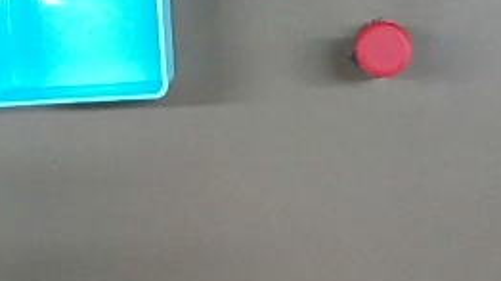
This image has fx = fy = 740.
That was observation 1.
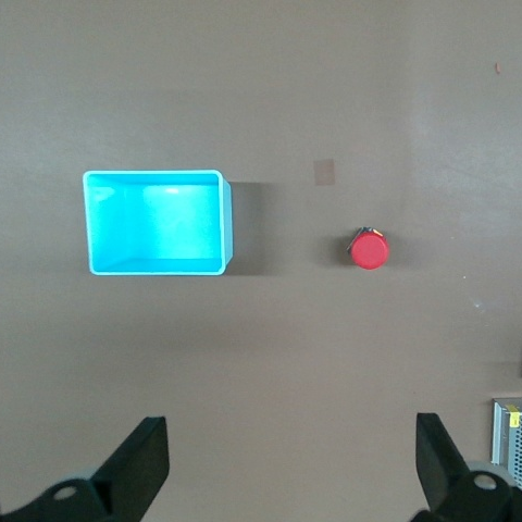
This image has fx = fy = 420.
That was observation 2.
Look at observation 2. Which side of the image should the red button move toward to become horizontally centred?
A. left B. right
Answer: A.
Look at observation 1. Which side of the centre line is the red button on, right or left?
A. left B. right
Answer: B.
